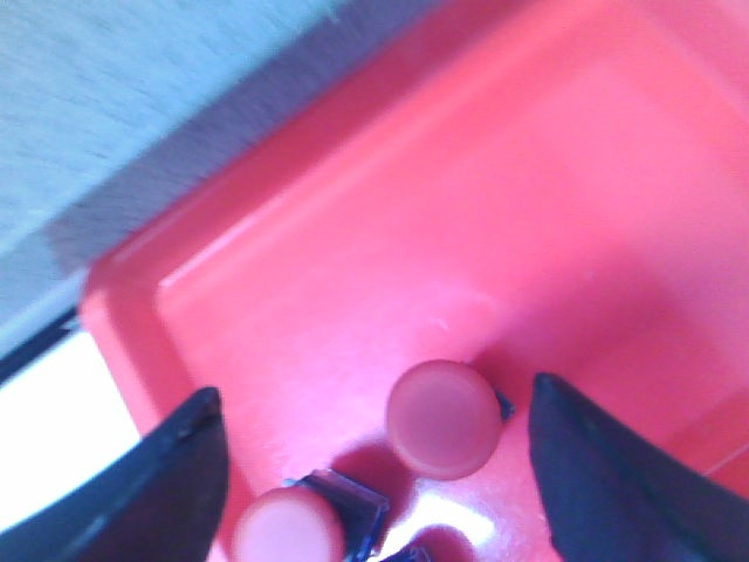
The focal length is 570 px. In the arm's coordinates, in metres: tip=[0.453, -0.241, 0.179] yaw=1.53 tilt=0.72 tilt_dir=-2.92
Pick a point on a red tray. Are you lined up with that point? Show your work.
Red tray: pixel (468, 199)
Going straight down, the gripper lands at: (435, 439)
Offset right in the image: about 0.012 m
Offset up in the image: about 0.112 m
Image right, in the arm's axes = (cos(yaw), sin(yaw)) = (cos(1.53), sin(1.53)) = (0.041, 0.999)
Image up, in the arm's axes = (-sin(yaw), cos(yaw)) = (-0.999, 0.041)
Move = offset right * image right + offset up * image up = 0.012 * (0.041, 0.999) + 0.112 * (-0.999, 0.041) = (-0.111, 0.017) m
Target = tip + move = (0.453, -0.241) + (-0.111, 0.017) = (0.342, -0.224) m
Length of the move = sqrt((-0.111)^2 + 0.017^2) = 0.112 m
Lined up (within 0.02 m)? 0.112 >= 0.02, so no
